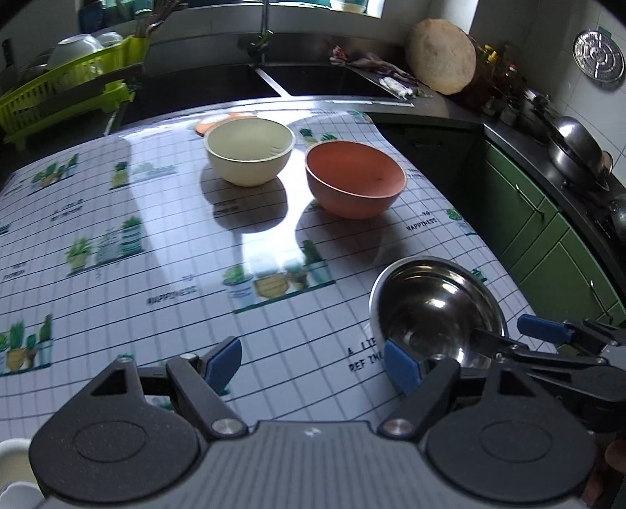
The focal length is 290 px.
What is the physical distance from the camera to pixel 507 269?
854mm

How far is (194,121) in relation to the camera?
40.7 centimetres

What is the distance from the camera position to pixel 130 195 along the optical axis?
311 mm

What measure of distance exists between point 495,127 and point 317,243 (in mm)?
894

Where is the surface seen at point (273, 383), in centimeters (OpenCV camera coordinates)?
(-3.0, 8.7, 21.3)

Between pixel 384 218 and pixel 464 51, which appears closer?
pixel 384 218

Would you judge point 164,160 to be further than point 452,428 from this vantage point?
Yes

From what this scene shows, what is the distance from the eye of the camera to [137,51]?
51.3 cm

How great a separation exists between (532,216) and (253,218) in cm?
84.4

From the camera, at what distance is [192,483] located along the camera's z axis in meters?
0.040

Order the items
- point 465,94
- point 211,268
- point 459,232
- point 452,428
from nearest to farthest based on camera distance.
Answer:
point 452,428 < point 211,268 < point 459,232 < point 465,94

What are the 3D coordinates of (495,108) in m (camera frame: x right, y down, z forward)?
(0.708, -0.630, 0.832)

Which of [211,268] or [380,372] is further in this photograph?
[211,268]

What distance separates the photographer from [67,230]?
0.870 feet

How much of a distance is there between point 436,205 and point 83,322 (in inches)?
17.50

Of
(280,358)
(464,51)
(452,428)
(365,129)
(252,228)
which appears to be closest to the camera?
(452,428)

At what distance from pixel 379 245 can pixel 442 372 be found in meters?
0.243

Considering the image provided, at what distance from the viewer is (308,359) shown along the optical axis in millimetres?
229

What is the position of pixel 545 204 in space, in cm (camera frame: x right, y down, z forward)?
(69.3, -19.6, 64.2)

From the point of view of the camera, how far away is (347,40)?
2.768 feet

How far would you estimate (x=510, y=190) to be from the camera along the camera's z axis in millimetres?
752

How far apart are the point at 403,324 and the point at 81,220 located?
15.27 inches

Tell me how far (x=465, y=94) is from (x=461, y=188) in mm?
357
